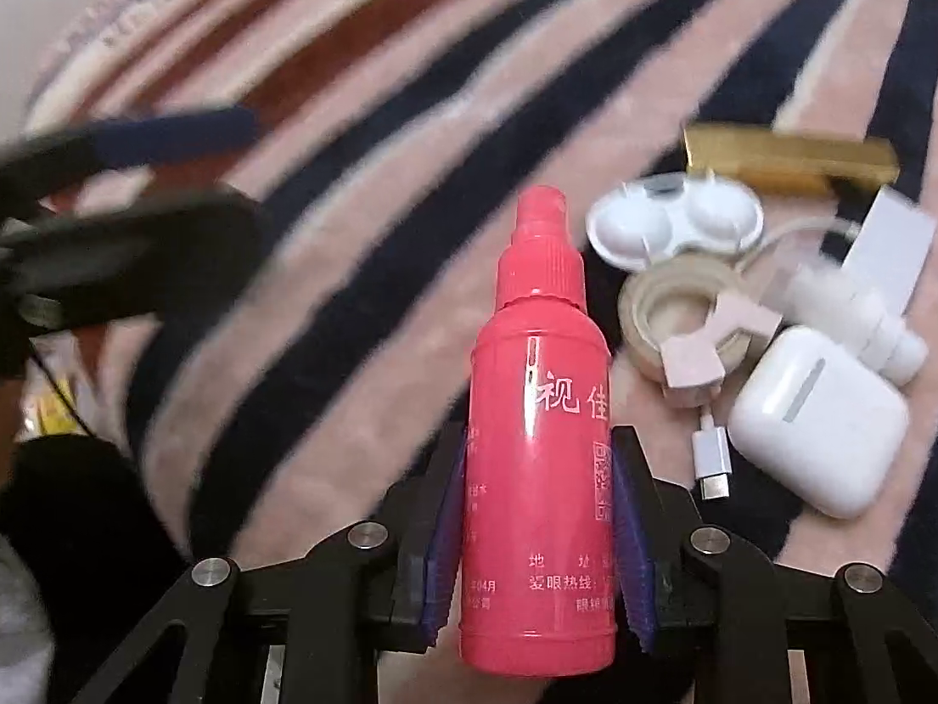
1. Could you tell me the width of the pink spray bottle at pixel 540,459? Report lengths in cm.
Somewhere near 2.8 centimetres.
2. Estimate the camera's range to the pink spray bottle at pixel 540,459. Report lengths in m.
Maybe 0.092 metres.
